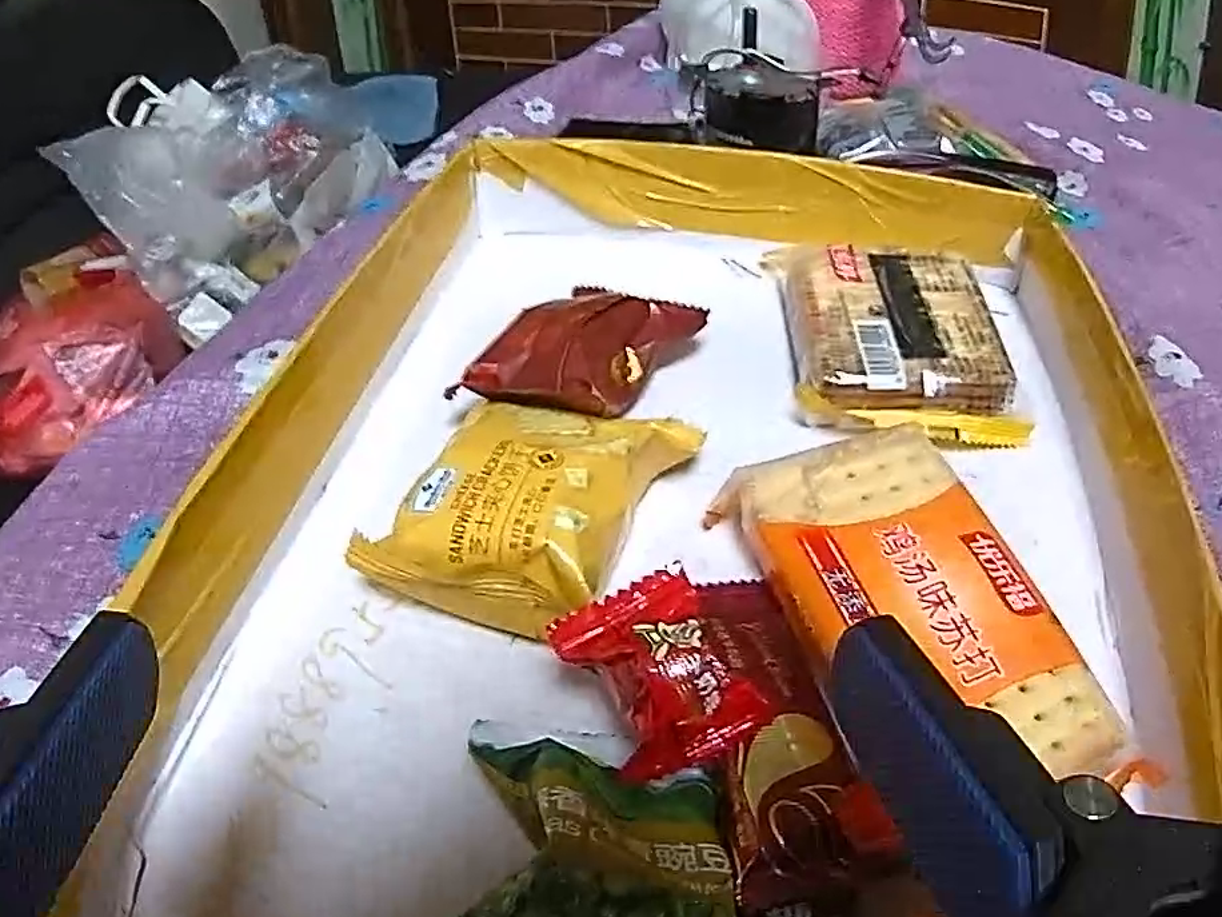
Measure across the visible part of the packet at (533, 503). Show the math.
Physical size ~ 4.9 cm
Opposite edges: (448, 443), (613, 561)
Apparent size = sqrt((613 - 448)**2 + (561 - 443)**2) = 203 px
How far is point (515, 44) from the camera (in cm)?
128.8
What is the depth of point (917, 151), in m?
0.330
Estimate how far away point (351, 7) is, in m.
1.527
